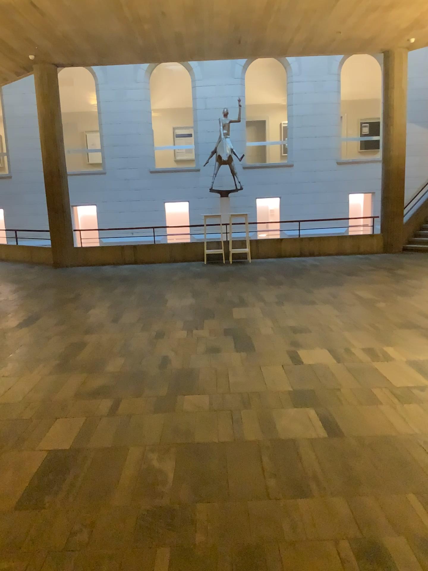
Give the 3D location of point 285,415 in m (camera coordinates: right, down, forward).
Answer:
(0.51, 0.96, 3.37)

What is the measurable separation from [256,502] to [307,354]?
2302 mm

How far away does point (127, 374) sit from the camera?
4246mm

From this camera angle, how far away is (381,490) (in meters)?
2.47

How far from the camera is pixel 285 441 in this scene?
9.86ft

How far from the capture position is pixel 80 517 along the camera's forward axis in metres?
2.36

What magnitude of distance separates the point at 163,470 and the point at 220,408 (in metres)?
0.88

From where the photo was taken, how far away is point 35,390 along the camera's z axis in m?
3.94

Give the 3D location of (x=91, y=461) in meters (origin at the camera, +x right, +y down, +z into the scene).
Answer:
(-0.73, 1.10, 2.85)

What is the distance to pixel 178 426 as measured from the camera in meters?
3.27

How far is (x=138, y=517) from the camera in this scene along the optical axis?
234 centimetres

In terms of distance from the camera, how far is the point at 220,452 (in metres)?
2.90

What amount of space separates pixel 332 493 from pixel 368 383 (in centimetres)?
153

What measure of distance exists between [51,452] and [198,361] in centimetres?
184

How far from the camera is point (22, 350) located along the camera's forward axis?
4.94 metres

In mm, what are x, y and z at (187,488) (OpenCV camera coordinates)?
(-139, 1130, 2557)
